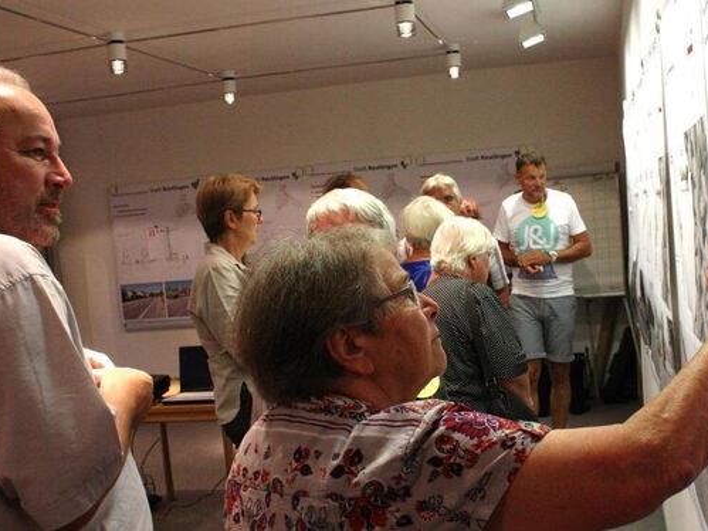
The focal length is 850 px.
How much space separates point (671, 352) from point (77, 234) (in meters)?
6.53

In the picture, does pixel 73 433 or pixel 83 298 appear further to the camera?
pixel 83 298

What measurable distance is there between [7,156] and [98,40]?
349 cm

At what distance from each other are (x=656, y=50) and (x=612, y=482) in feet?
5.81

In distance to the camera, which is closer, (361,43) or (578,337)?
(361,43)

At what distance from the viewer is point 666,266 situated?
93.7 inches

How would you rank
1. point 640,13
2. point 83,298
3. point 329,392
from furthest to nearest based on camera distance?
point 83,298 > point 640,13 > point 329,392

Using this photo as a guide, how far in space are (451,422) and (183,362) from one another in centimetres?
417

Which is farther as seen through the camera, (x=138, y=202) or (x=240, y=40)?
(x=138, y=202)

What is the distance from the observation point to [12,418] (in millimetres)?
1221

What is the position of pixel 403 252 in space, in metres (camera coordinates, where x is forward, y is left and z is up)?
(3.69, -0.22, 0.06)

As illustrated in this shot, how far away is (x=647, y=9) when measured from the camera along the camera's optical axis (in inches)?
109

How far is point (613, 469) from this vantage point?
923mm

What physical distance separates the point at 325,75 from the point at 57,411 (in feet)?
18.3

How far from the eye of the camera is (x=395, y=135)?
705 centimetres

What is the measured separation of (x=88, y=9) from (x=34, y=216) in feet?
9.22

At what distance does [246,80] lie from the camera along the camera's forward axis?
6406 millimetres

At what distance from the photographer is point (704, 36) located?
1.40m

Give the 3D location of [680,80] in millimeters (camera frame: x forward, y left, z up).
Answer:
(1799, -690, 391)

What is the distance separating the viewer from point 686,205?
5.96 ft

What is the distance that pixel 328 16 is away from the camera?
447 centimetres

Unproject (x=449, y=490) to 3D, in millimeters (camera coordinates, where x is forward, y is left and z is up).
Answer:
(973, -109, -257)

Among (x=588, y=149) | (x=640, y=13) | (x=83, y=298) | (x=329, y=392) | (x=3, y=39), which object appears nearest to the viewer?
(x=329, y=392)
